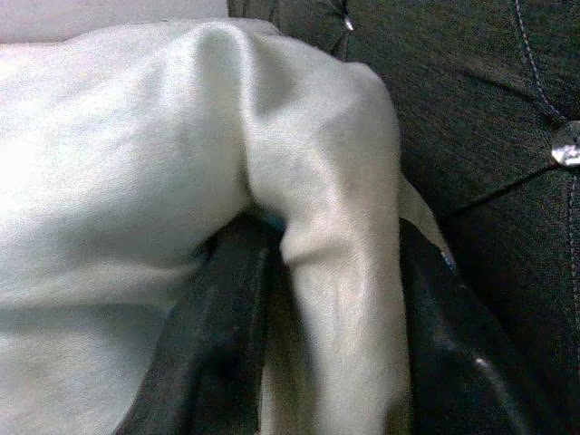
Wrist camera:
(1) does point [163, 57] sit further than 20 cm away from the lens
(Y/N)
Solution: N.
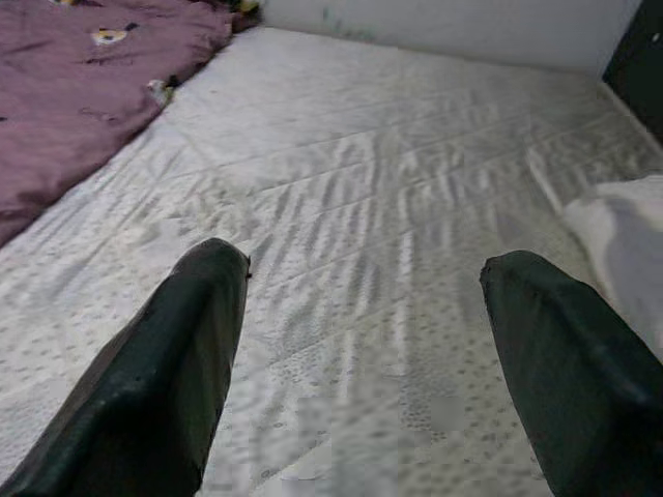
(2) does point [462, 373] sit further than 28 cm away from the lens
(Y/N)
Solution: Y.
